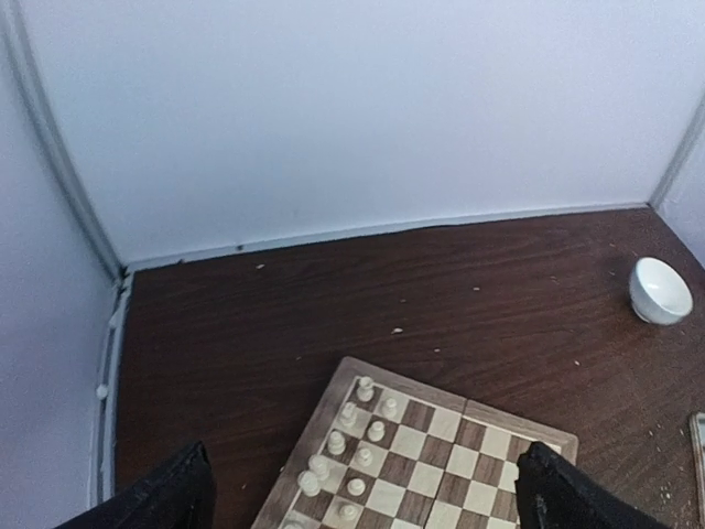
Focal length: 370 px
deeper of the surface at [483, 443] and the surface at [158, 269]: surface at [158, 269]
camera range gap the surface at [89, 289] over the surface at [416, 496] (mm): 135
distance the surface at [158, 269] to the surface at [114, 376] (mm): 179
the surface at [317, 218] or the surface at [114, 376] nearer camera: surface at [114, 376]
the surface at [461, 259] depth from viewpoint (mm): 551
